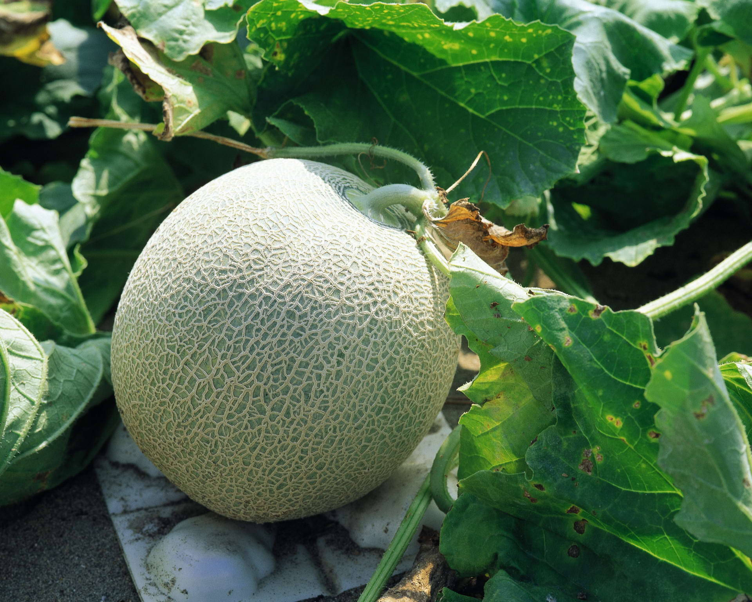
farther of the hairy stem at (x=281, y=153) and the green leaf at (x=500, y=367) = hairy stem
straight-line distance the withered leaf at (x=485, y=233) to the cantaloupe melon at (x=281, y=342) (cm) = 11
range to the spot at (x=705, y=10) (cm) = 60
the withered leaf at (x=485, y=233) distance from lens (cm) = 44
